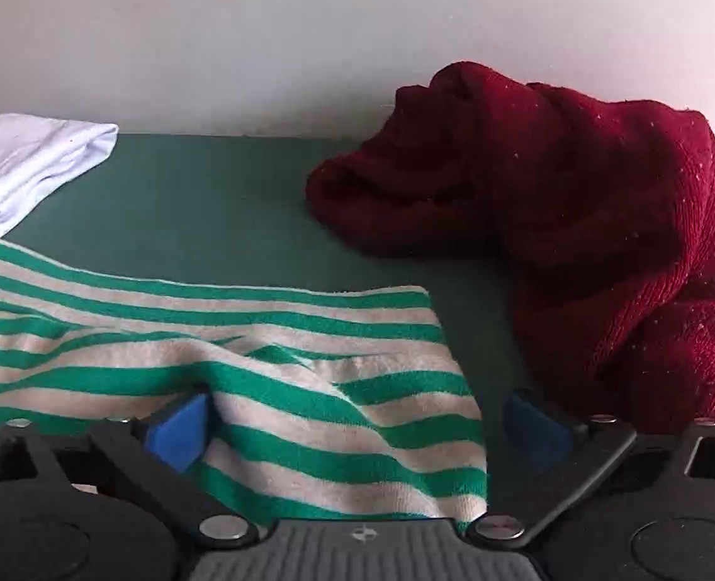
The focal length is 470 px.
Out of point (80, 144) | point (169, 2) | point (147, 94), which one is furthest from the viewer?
point (147, 94)

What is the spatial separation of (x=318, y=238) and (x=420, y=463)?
0.491 feet

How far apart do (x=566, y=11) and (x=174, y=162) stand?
34.4 centimetres

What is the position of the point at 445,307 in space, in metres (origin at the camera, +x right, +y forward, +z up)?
(0.040, 0.211, -0.008)

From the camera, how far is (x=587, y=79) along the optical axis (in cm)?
33.5

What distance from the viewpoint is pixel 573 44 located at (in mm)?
320

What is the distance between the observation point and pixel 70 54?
0.404 meters

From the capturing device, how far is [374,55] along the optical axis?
1.198 ft

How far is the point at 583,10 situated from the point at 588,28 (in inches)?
0.64

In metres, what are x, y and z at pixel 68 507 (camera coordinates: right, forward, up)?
(-0.043, 0.055, -0.033)

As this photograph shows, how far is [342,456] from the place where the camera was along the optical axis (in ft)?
0.445

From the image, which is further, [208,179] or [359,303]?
[208,179]

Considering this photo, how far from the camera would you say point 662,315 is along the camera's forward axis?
0.156 meters

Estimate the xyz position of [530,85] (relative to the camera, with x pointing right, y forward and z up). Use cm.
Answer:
(11.4, 27.3, 13.4)

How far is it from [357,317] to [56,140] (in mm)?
308

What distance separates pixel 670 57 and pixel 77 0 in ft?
1.913

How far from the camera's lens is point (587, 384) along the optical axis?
0.163 metres

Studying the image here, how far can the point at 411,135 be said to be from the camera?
0.310m

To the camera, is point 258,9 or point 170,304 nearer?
point 170,304

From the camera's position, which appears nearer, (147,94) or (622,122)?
(622,122)

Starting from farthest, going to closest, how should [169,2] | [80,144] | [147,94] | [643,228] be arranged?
[147,94] → [169,2] → [80,144] → [643,228]

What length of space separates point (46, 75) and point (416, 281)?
1.671ft

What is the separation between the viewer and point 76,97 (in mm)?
437
